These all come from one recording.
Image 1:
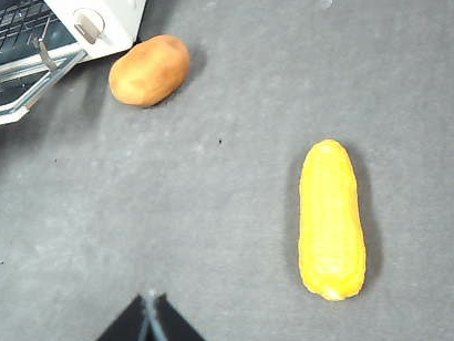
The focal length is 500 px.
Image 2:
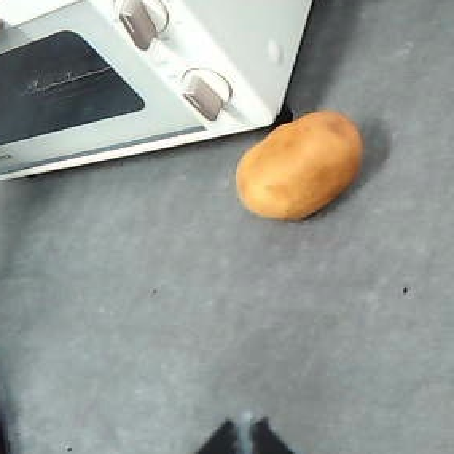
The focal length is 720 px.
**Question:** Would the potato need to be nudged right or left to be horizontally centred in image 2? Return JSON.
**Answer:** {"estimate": "left"}

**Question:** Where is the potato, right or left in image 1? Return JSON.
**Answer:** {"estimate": "left"}

